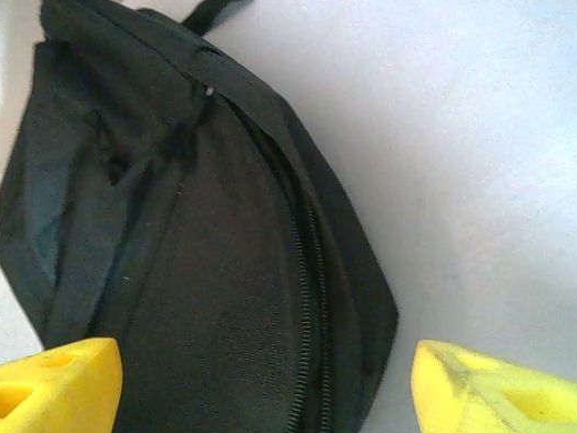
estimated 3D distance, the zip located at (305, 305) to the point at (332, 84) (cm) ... 14.5
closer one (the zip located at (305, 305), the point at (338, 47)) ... zip located at (305, 305)
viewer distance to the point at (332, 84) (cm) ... 26.5
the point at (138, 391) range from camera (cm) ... 26.8
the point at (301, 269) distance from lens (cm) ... 18.5
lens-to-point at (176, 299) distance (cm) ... 24.9
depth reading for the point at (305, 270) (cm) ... 18.5
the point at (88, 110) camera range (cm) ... 29.1
